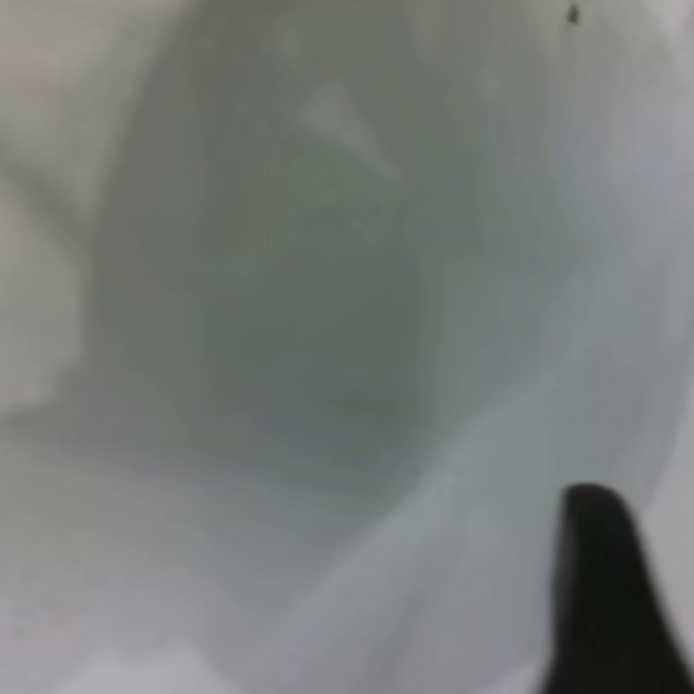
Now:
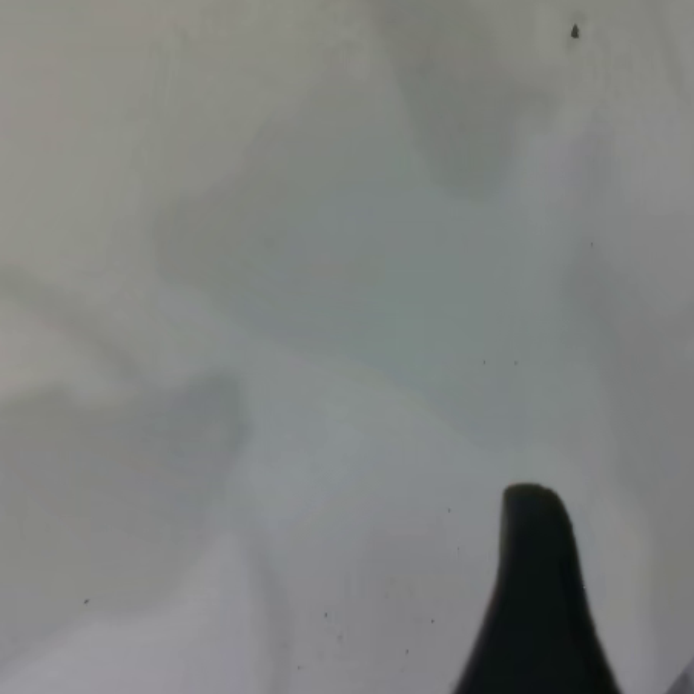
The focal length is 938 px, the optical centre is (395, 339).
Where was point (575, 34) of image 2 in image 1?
[572, 18]
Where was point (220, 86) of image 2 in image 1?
[50, 30]
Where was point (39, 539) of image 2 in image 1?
out of view
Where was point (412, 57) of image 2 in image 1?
[362, 19]
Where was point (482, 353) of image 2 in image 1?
[422, 454]
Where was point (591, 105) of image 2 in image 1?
[585, 113]
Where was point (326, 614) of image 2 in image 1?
out of view
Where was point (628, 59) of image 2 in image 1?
[633, 55]
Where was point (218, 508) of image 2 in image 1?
out of view
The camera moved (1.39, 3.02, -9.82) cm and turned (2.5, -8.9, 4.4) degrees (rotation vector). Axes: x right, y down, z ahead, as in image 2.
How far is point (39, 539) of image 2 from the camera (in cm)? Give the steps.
In image 1: out of view, so can't triangulate
Depth by eye: about 23.8 cm
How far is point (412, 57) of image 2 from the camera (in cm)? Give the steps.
In image 1: (362, 19)
Lens distortion: small
With the camera's turn undone = (362, 19) rotated by (-2.5, 8.9, -4.4) degrees = (485, 61)
Shift in x = 485 - 412 = 73 px
Pixels from centre = 485 - 395 = 90 px
Depth = (focal length * move right - pixels from centre * move ahead) / shift = (938 * 1.39 - 90 * (-9.82)) / 73 = (1303.82 - (-883.8)) / 73 = 2187.62 / 73 = 30.0 cm
